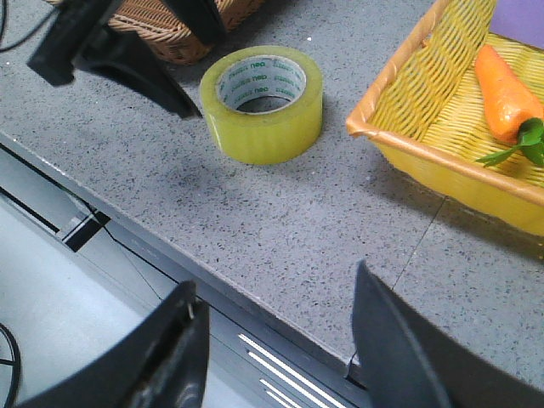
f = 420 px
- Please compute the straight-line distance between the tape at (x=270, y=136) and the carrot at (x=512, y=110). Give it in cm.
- roughly 18.9 cm
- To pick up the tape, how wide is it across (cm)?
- roughly 10.5 cm
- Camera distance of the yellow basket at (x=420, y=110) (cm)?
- roughly 35.7 cm
